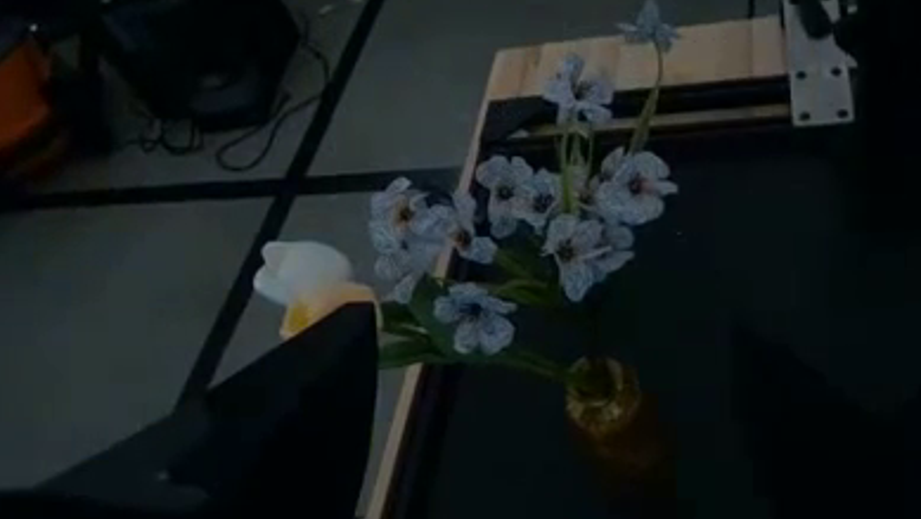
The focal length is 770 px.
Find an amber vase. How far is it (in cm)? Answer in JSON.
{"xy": [612, 413], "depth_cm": 48.8}
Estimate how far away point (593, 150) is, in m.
0.735
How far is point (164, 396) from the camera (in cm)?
184.3
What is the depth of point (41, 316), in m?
2.166
